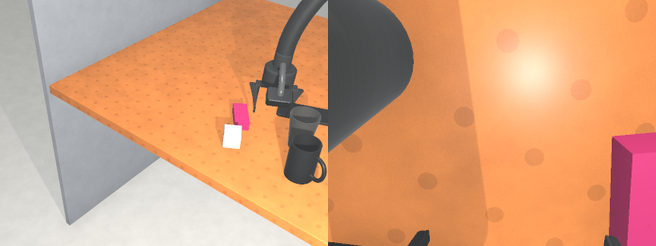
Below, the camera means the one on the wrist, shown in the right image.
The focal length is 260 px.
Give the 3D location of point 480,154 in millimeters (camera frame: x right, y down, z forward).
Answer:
(-6, 17, 138)

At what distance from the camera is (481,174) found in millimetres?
141

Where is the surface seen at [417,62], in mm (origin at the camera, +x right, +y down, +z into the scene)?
(-34, -28, 128)

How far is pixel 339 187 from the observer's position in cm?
14.9

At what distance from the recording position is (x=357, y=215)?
153 mm

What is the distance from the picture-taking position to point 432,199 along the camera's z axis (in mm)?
147

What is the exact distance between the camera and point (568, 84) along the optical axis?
0.409ft

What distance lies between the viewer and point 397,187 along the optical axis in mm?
147

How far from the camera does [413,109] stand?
0.440ft

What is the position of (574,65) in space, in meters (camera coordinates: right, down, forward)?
(0.040, -0.027, 0.122)

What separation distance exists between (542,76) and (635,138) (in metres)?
0.06

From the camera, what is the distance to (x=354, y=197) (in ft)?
0.49

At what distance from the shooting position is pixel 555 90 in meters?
0.13
